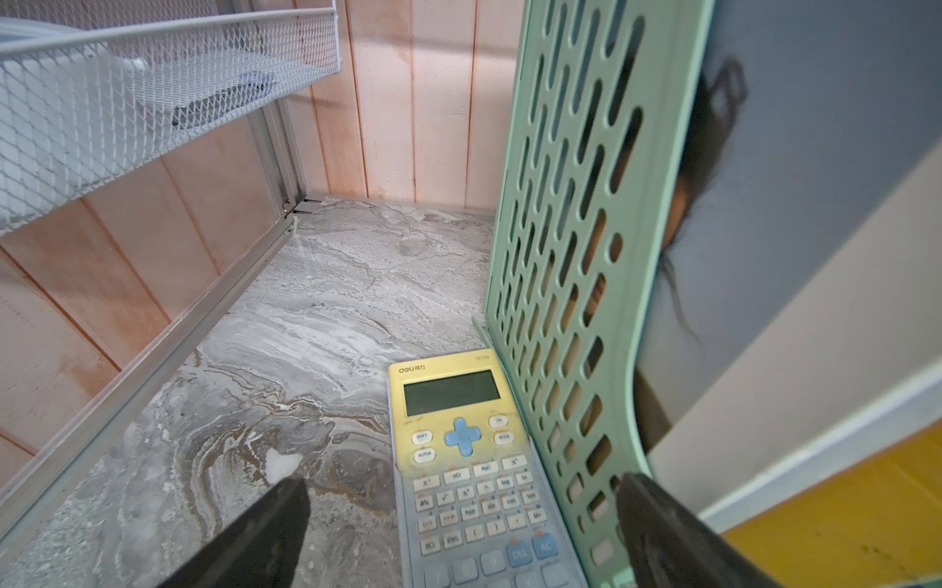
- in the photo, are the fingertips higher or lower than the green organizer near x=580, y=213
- Lower
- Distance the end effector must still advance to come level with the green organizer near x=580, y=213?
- Around 68 mm
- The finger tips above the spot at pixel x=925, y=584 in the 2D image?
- Yes
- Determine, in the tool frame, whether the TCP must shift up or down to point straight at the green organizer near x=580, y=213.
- Up
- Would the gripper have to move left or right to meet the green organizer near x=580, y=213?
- Right
